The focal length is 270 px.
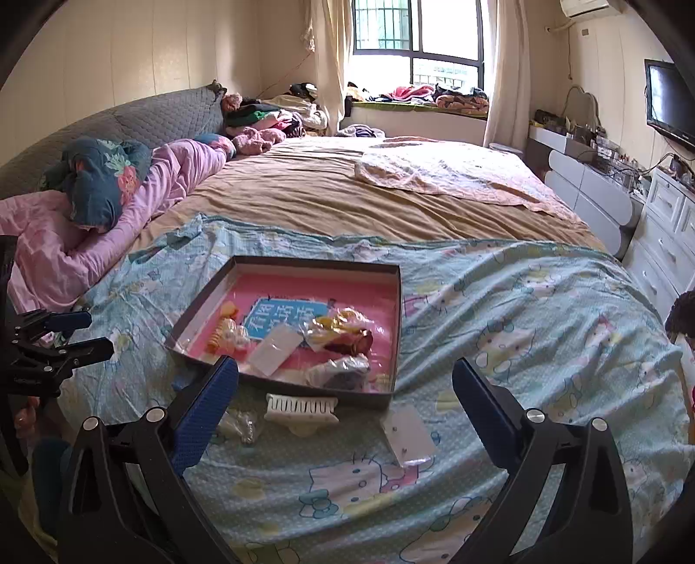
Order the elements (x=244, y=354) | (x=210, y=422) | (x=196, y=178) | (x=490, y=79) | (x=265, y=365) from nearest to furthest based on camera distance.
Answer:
(x=210, y=422), (x=265, y=365), (x=244, y=354), (x=196, y=178), (x=490, y=79)

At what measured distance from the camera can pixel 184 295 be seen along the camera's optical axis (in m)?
0.431

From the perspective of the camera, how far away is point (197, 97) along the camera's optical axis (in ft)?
4.712

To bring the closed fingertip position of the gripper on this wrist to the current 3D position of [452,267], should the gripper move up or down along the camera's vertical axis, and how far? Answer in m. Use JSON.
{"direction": "up", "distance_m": 0.070}

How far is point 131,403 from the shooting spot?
0.254m

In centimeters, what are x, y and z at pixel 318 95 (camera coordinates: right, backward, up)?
(-25.4, -209.5, 184.2)

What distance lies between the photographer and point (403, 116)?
7.537 feet

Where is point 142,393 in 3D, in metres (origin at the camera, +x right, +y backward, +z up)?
(-0.281, -0.269, -0.150)

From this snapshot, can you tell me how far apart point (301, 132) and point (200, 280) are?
1937 millimetres

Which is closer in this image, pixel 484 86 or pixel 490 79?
pixel 490 79

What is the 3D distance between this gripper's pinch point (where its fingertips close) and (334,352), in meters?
0.207

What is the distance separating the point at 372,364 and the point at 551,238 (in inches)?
22.75

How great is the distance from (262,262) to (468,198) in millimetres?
616

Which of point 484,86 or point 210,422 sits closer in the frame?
point 210,422

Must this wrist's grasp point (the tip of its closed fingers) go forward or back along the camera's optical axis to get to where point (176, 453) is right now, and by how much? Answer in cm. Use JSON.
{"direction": "back", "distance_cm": 7.5}

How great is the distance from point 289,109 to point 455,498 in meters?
2.561

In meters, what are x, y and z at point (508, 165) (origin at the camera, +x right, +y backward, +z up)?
(0.838, -1.074, 0.616)

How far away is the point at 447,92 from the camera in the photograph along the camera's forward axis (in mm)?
2069

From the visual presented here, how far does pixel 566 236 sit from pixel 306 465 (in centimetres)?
78.5

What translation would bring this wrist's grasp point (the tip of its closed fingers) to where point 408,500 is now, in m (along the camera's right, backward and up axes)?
(0.056, -0.045, -0.154)

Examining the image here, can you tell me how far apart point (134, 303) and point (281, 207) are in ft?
1.523

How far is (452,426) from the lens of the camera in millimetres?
241

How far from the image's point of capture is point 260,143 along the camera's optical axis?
1354 mm

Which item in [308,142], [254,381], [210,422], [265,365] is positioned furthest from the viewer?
[308,142]

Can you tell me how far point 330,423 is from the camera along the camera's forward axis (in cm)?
24.0

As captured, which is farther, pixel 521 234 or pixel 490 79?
pixel 490 79

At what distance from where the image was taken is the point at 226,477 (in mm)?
203
